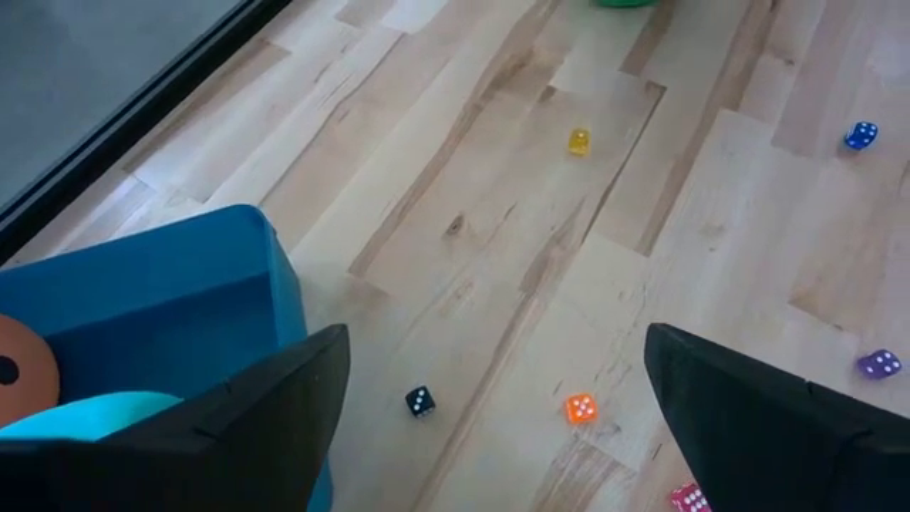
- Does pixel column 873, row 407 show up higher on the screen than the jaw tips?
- No.
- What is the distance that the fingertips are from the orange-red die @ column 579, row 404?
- ~18.1 cm.
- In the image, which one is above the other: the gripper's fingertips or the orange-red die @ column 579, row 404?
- The gripper's fingertips.
